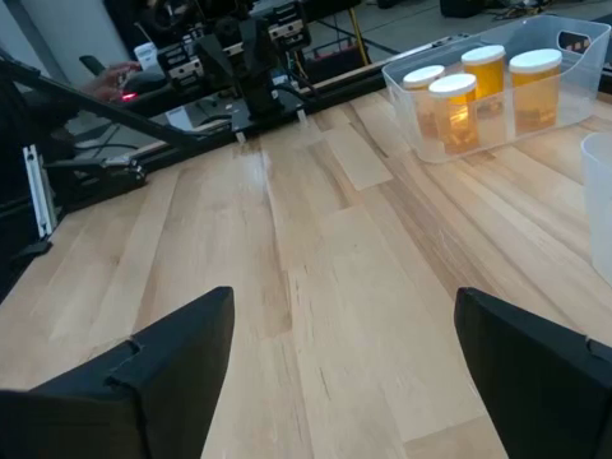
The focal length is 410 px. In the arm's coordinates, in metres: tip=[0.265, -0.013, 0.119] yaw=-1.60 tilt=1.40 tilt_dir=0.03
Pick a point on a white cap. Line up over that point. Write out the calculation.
White cap: at (536, 61)
Where the gripper would land: below the image
Offset right in the image ≈ 0.197 m
Offset up in the image ≈ 0.336 m
Image right, in the arm's axes = (cos(yaw), sin(yaw)) = (cos(-1.60), sin(-1.60)) = (-0.029, -1.000)
Image up, in the arm's axes = (-sin(yaw), cos(yaw)) = (1.000, -0.029)
Move = offset right × image right + offset up × image up = 0.197 × (-0.029, -1.000) + 0.336 × (1.000, -0.029) = (0.330, -0.207) m
New position = tip + move = (0.265, -0.013) + (0.330, -0.207) = (0.595, -0.220) m
Length of the move = √(0.330² + (-0.207)²) = 0.390 m
Lined up to begin with (within 0.02 m)? 0.390 ≥ 0.02, so no
